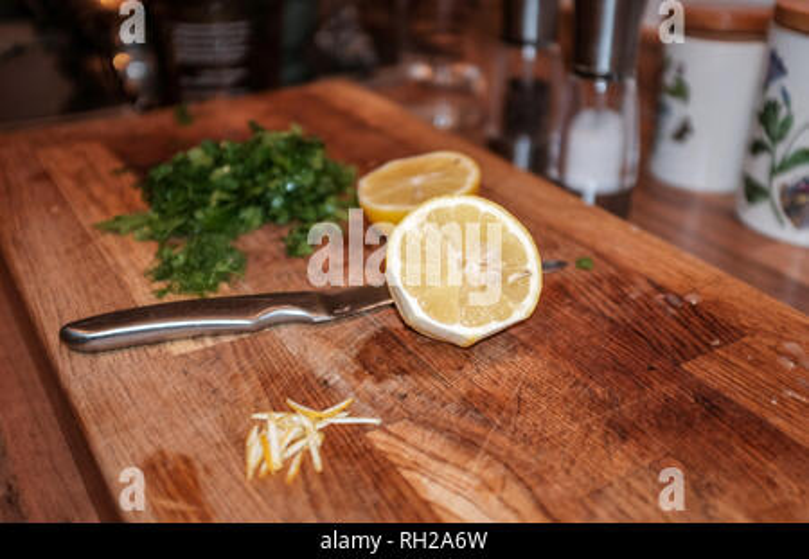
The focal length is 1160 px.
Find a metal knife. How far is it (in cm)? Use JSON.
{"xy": [222, 315], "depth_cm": 45.6}
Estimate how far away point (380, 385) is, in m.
0.439
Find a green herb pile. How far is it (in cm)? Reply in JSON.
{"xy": [234, 204], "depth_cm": 53.7}
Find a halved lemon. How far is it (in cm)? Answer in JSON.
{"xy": [462, 270], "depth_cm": 45.2}
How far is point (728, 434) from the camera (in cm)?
41.6
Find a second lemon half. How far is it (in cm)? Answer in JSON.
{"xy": [416, 184], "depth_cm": 53.5}
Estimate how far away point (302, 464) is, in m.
0.404
